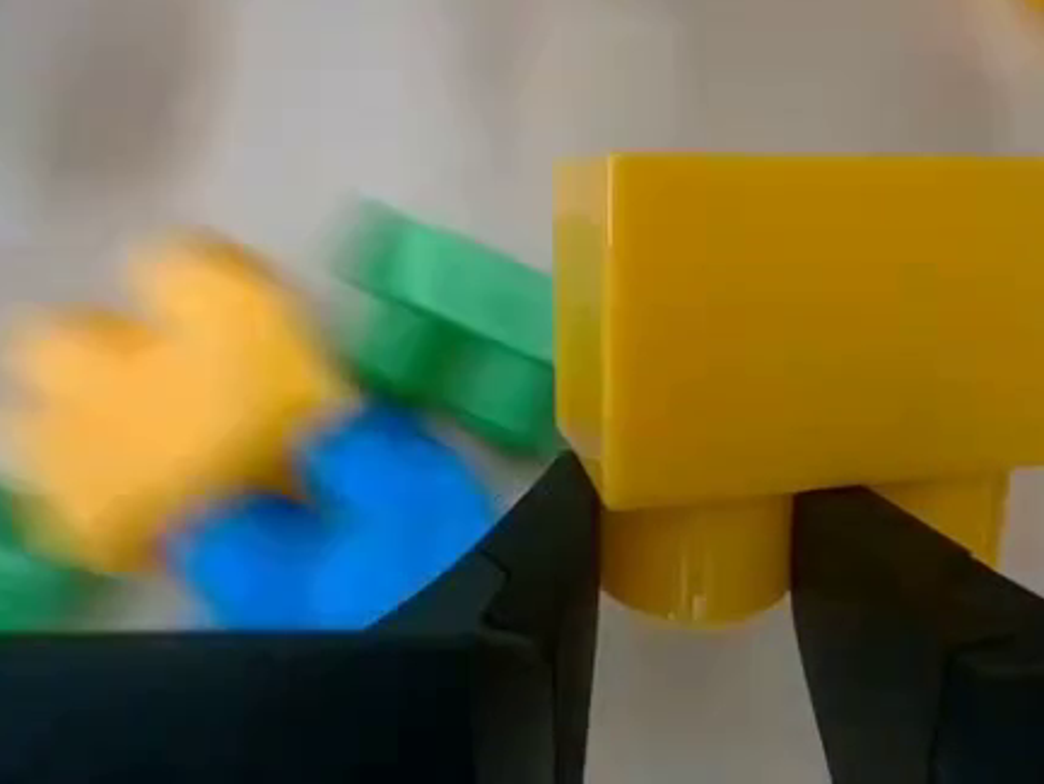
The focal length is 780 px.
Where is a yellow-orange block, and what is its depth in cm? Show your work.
Location: (169, 401)
Edge pixels: (26, 482), (299, 314)
Apparent size = √((299 − 26)² + (482 − 314)²) = 321 px
Real size ≈ 6.5 cm
Depth = focal length × real size ÷ apparent size = 780 × 6.5 ÷ 321 = 15.8 cm
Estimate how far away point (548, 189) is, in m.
0.22
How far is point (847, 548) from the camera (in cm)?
7.7
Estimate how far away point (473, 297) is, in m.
0.18
